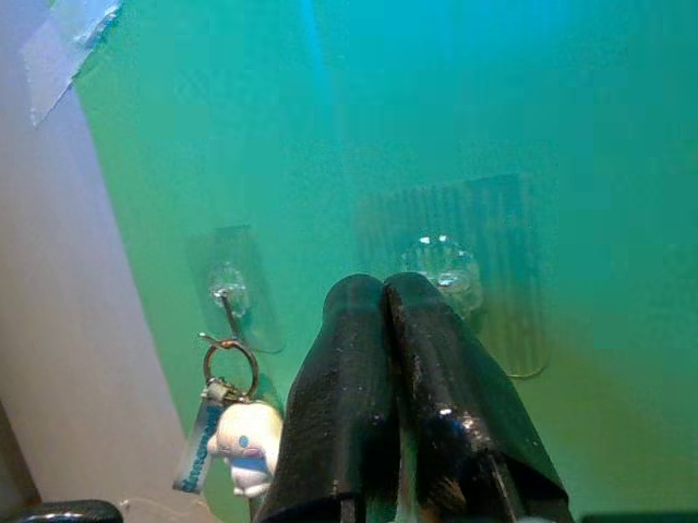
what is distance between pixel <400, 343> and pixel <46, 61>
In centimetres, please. 27.2
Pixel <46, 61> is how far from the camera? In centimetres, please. 24.3
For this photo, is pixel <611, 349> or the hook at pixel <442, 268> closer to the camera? pixel <611, 349>
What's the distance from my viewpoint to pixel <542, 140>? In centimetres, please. 9.6
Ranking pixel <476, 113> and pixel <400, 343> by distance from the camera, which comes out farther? pixel <476, 113>
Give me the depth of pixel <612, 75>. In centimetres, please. 8.6
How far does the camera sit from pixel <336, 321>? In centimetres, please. 7.6
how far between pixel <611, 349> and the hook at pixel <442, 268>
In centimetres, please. 4.3
